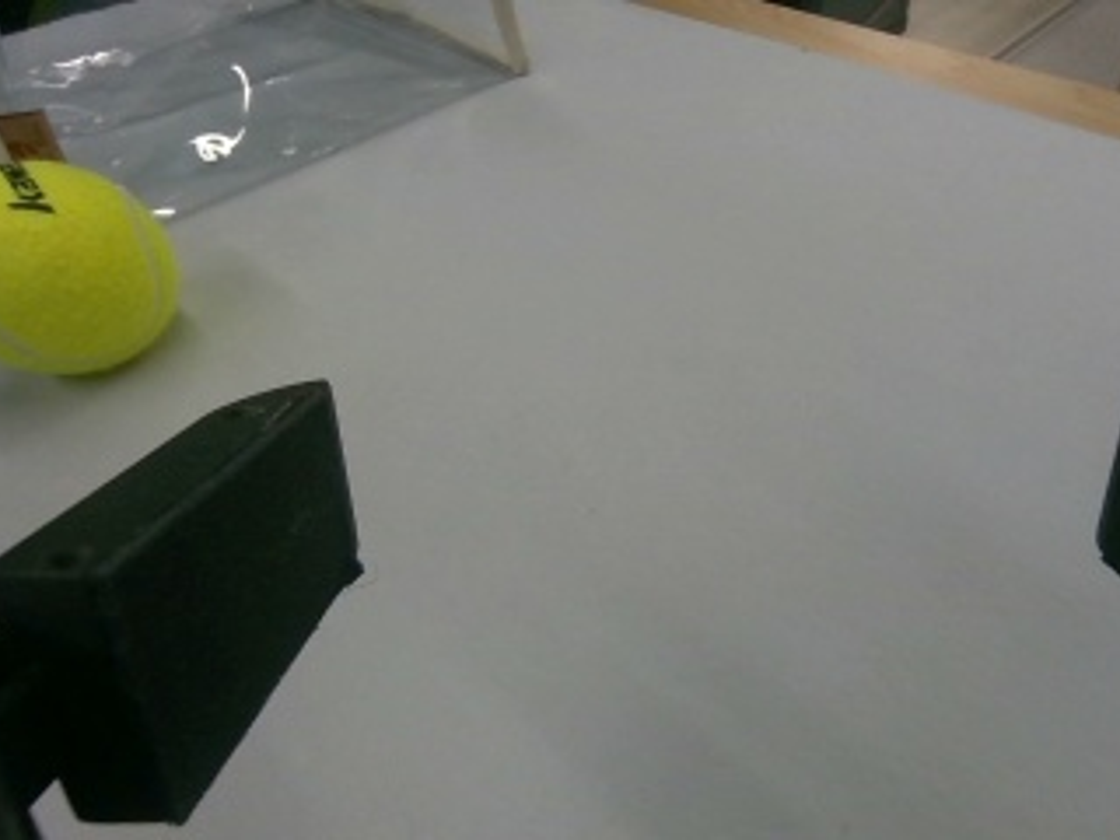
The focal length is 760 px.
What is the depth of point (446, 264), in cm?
29.9
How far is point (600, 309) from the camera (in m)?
0.28
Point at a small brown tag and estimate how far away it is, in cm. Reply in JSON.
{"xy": [26, 131], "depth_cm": 27.8}
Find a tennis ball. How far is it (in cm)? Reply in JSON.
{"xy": [57, 281], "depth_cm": 22.1}
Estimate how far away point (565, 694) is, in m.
0.18
